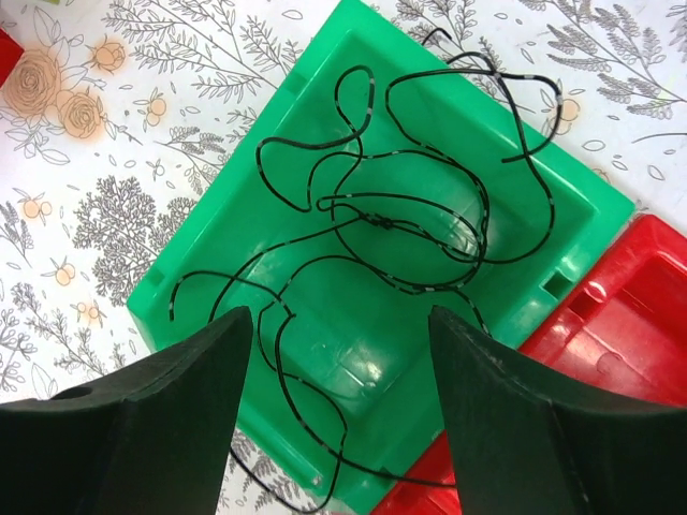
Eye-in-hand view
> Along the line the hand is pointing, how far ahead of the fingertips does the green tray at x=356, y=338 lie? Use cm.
3.3 centimetres in the pointing direction.
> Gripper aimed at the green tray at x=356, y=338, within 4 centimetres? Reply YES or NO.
NO.
